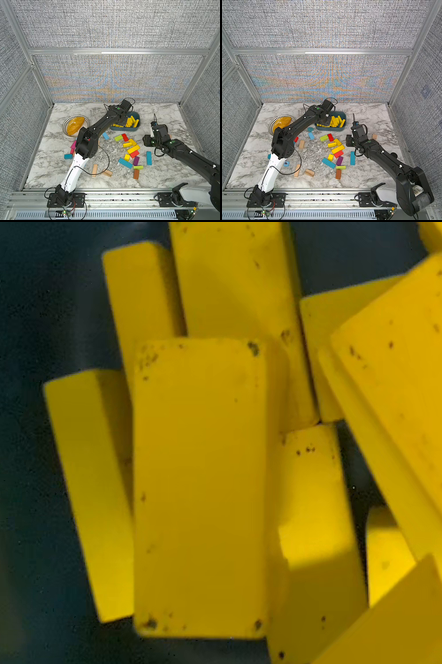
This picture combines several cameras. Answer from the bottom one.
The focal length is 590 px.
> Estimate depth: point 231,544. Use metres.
0.132
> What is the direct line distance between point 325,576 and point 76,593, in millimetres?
67
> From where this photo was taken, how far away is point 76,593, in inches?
6.6
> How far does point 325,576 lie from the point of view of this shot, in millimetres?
143
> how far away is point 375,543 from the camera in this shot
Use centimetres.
13.8
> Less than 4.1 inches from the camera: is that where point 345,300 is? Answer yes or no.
No.
